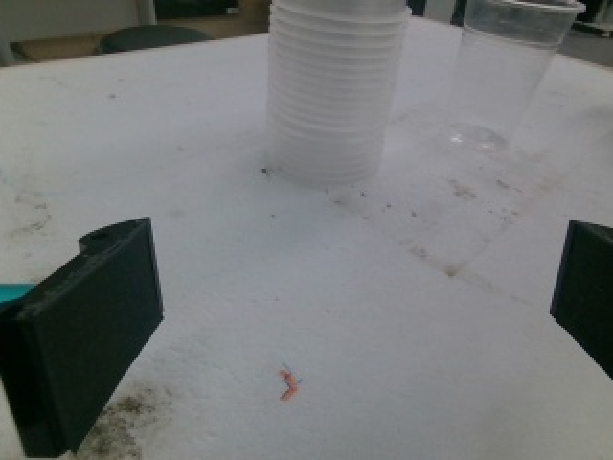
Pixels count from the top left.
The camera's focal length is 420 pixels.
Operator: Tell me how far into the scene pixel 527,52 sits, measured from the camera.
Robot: 24.3cm
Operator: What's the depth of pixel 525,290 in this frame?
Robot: 18.3cm
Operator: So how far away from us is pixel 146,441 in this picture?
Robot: 12.1cm
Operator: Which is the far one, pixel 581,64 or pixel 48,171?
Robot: pixel 581,64
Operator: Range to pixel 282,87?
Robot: 21.4cm
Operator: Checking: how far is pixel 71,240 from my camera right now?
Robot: 18.5cm
